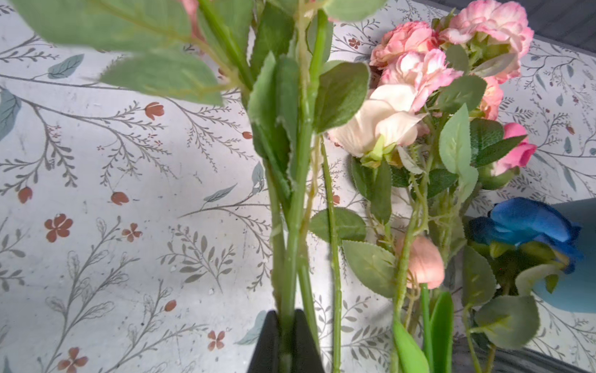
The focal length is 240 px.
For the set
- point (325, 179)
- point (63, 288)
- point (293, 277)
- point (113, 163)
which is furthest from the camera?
point (325, 179)

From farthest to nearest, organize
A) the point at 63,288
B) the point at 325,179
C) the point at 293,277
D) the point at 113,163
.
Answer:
the point at 325,179 > the point at 113,163 > the point at 63,288 > the point at 293,277

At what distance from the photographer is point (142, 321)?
15.5 cm

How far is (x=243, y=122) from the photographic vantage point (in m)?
0.222

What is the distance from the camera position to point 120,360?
0.146 meters

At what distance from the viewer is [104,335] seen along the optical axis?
147 millimetres

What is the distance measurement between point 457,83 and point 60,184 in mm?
317

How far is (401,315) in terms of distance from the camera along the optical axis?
0.210 m

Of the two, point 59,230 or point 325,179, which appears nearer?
point 59,230

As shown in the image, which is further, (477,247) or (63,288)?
(477,247)

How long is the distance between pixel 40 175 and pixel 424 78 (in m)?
0.302

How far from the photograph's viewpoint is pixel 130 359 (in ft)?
0.485

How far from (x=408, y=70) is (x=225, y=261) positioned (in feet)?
0.710

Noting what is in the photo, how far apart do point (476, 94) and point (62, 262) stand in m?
0.333

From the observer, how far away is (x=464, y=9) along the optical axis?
22.6 centimetres

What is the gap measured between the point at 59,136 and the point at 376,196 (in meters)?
0.254

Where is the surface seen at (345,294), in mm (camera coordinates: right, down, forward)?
(38, 83, 204)

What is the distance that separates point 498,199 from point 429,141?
0.150 metres

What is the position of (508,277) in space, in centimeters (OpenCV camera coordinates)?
(17.3, 7.0, 21.1)

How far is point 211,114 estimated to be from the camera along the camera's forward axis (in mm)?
214

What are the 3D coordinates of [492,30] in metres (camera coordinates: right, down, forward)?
(0.167, -0.126, 0.219)

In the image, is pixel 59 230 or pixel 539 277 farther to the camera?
pixel 539 277

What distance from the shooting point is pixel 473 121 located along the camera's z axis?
238 mm
